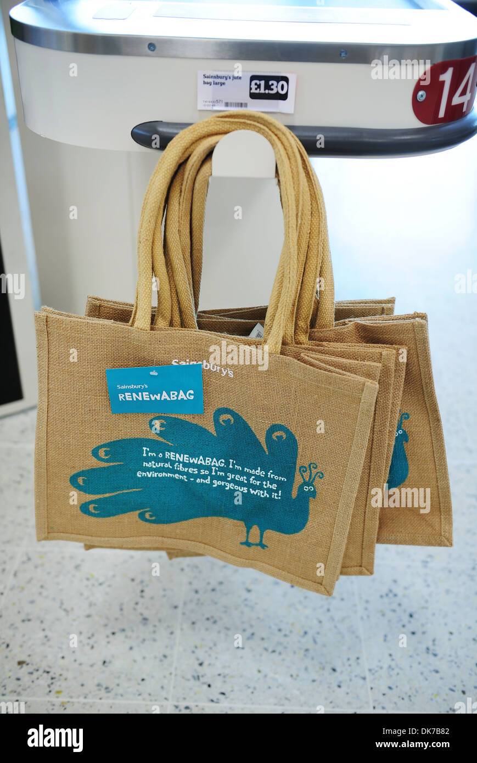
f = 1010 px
Guess the length of the renewabag tag near (156, 389). Report lengths in metres.
=> 0.12 meters
What does the jute shopping bag near (230, 424) measure across? Report lengths in metres.
=> 0.42 meters
The renewabag tag near (156, 389) is how far from the jute shopping bag near (230, 424)? Report lengths in metres.
=> 0.10 meters
